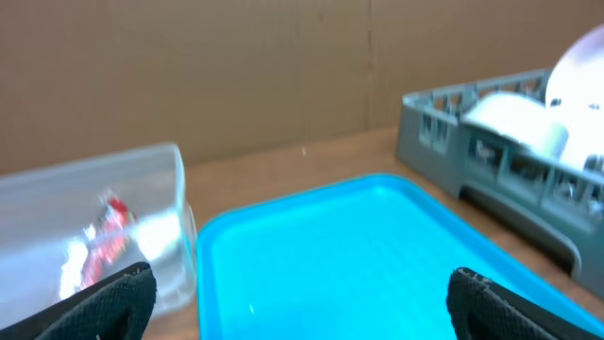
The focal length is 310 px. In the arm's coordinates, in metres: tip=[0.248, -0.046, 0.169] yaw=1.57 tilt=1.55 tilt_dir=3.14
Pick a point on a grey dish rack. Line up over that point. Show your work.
Grey dish rack: at (544, 195)
Going straight down, the gripper lands: below the image
Gap right in the image: about 0.244 m
Gap up in the image: about 0.198 m
Image right, in the arm's axes = (cos(yaw), sin(yaw)) = (cos(1.57), sin(1.57)) = (0.001, 1.000)
Image up, in the arm's axes = (-sin(yaw), cos(yaw)) = (-1.000, 0.001)
Move = gap right * image right + gap up * image up = 0.244 * (0.001, 1.000) + 0.198 * (-1.000, 0.001) = (-0.198, 0.244) m
Goal = tip + move = (0.248, -0.046) + (-0.198, 0.244) = (0.050, 0.198) m
Distance to move = sqrt((-0.198)^2 + 0.244^2) = 0.314 m
Already lined up (within 0.02 m)? 0.314 >= 0.02, so no
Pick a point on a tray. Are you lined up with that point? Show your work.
Tray: at (327, 263)
Going straight down, the gripper lands: below the image
Gap right in the image: about 0.016 m
Gap up in the image: about 0.187 m
Image right, in the arm's axes = (cos(yaw), sin(yaw)) = (cos(1.57), sin(1.57)) = (0.001, 1.000)
Image up, in the arm's axes = (-sin(yaw), cos(yaw)) = (-1.000, 0.001)
Move = gap right * image right + gap up * image up = 0.016 * (0.001, 1.000) + 0.187 * (-1.000, 0.001) = (-0.187, 0.016) m
Goal = tip + move = (0.248, -0.046) + (-0.187, 0.016) = (0.061, -0.030) m
Distance to move = sqrt((-0.187)^2 + 0.016^2) = 0.188 m
Lined up (within 0.02 m)? 0.188 >= 0.02, so no
